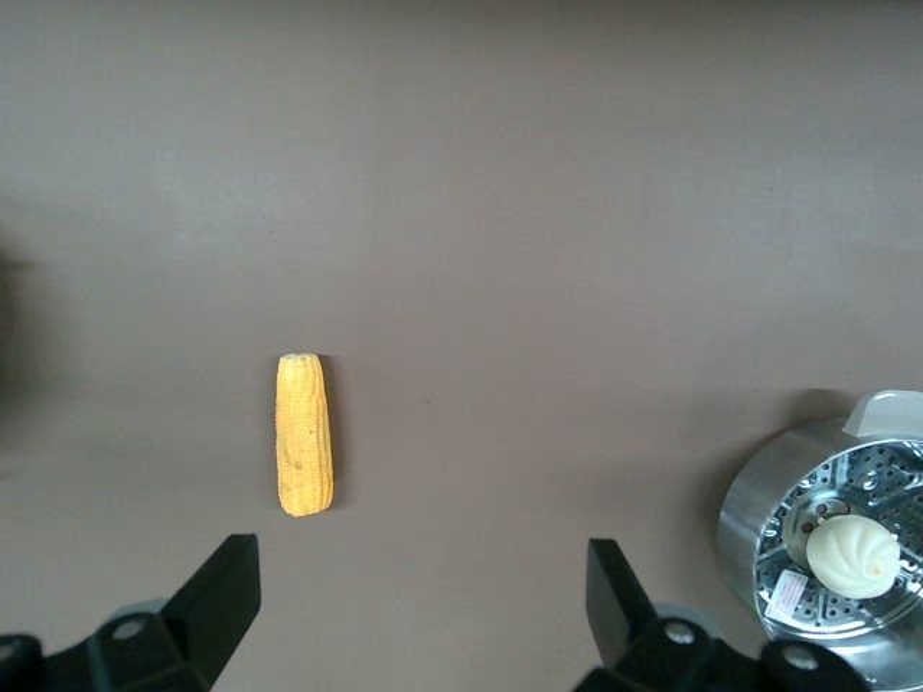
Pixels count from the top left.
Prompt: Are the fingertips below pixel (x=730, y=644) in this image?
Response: No.

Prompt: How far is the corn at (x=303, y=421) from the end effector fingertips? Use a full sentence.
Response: Distance from the claw tips to the corn at (x=303, y=421) is estimated at 37.8 cm.

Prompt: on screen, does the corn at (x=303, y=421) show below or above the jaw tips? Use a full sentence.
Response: The corn at (x=303, y=421) appears above the jaw tips in the shot.

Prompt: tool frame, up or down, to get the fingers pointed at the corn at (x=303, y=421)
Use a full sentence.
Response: To aim directly at the corn at (x=303, y=421), the end effector must shift, in its own frame, down.

